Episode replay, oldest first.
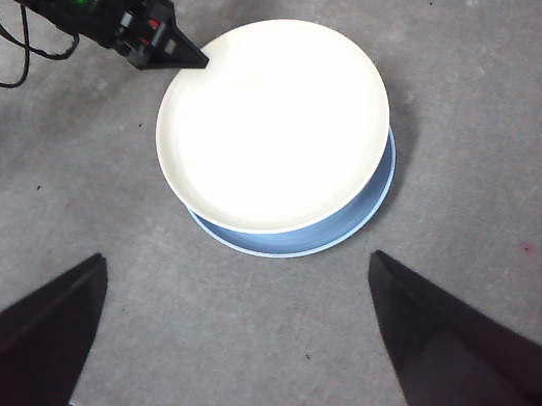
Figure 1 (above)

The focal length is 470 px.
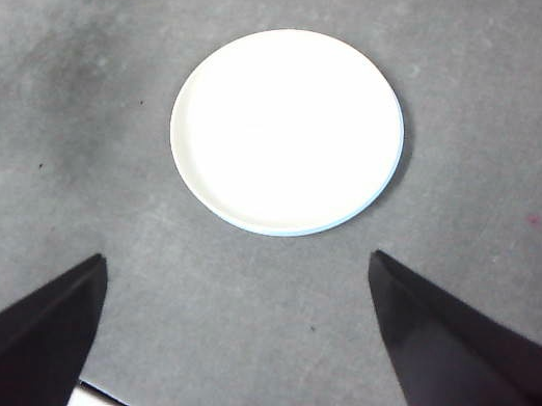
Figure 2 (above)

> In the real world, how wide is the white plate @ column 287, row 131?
21.4 cm
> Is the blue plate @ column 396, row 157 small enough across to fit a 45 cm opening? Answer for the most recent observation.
yes
